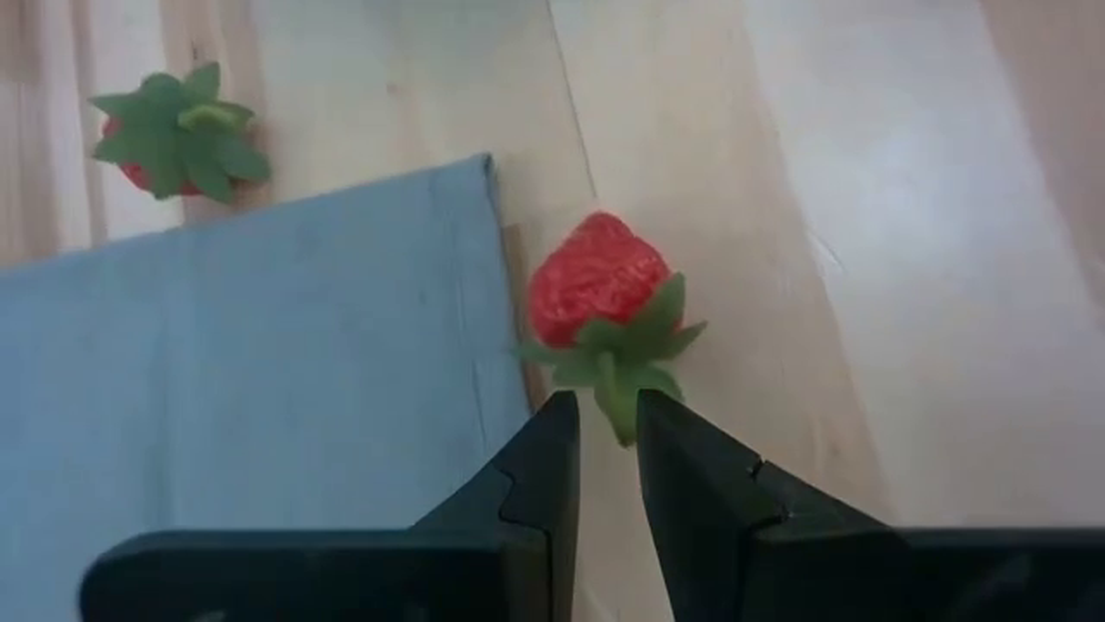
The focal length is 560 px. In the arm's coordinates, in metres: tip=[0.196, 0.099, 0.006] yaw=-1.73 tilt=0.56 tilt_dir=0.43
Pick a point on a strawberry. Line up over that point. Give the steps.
Strawberry: pixel (598, 275)
Spot straight below the gripper: (608, 408)
Gap right in the image ≈ 0.000 m
Gap up in the image ≈ 0.024 m
Image right, in the arm's axes = (cos(yaw), sin(yaw)) = (cos(-1.73), sin(-1.73)) = (-0.159, -0.987)
Image up, in the arm's axes = (-sin(yaw), cos(yaw)) = (0.987, -0.159)
Move = gap right * image right + gap up * image up = 0.000 * (-0.159, -0.987) + 0.024 * (0.987, -0.159) = (0.024, -0.004) m
Target = tip + move = (0.196, 0.099) + (0.024, -0.004) = (0.220, 0.095) m
Length of the move = sqrt(0.024^2 + (-0.004)^2) = 0.024 m
Lined up already (within 0.02 m)? 0.024 >= 0.02, so no
